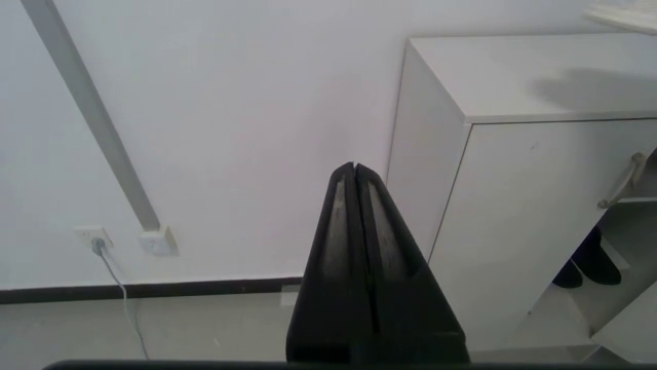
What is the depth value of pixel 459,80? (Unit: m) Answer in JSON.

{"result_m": 0.434}

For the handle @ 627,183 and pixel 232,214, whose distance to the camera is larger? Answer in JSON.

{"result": "pixel 232,214"}

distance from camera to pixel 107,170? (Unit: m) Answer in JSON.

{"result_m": 0.732}

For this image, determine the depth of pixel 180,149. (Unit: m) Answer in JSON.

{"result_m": 0.711}

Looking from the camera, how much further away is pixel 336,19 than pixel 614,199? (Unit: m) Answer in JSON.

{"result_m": 0.093}

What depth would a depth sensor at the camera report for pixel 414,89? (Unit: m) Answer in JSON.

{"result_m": 0.553}

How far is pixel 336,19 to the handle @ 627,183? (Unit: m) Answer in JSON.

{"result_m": 0.490}

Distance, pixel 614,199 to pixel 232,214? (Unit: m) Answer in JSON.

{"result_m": 0.746}

